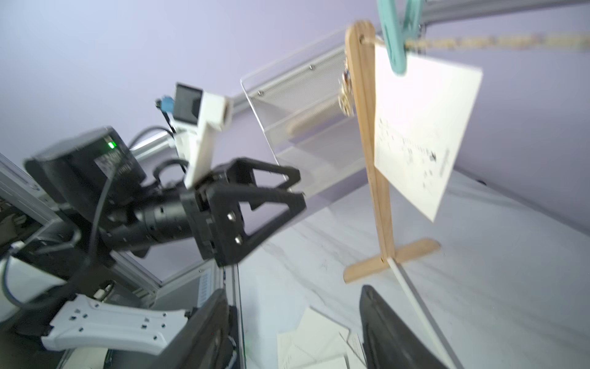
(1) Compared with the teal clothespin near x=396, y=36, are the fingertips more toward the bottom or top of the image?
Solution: The fingertips are nearer the bottom of the image than the teal clothespin near x=396, y=36.
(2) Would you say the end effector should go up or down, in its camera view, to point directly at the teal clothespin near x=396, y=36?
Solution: Should be up.
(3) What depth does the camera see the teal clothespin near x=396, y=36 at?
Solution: Depth: 153 mm.
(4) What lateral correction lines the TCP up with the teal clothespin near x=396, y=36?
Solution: Looks like 77 mm right.
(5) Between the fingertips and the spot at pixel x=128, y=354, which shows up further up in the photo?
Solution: In the photo, the fingertips appear further up.
